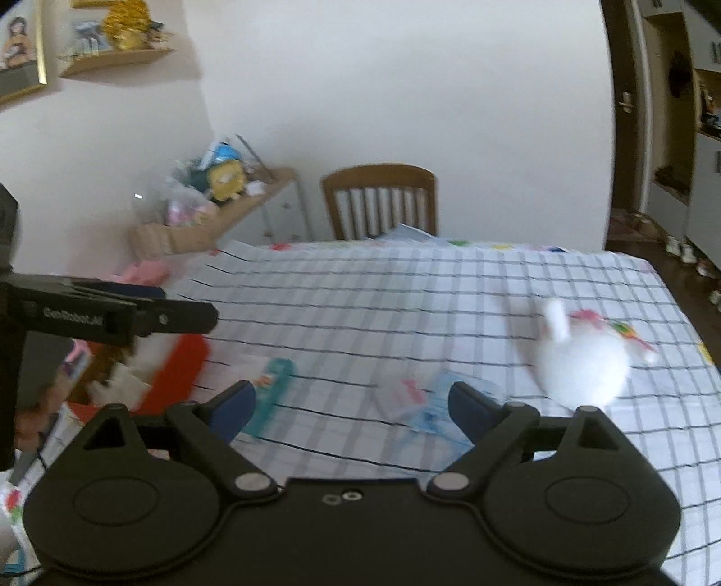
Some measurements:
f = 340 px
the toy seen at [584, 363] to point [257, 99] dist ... 1.379 metres
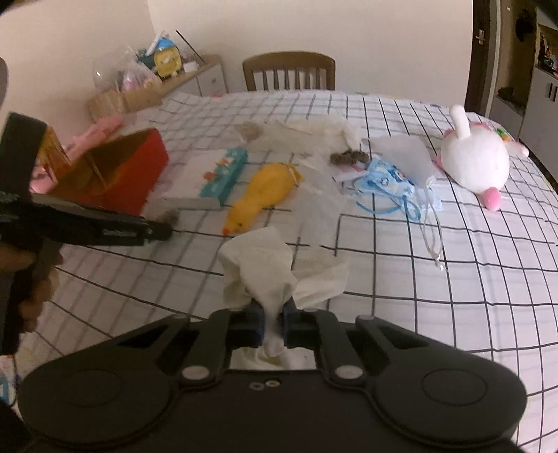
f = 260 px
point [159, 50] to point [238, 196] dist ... 1.031 metres
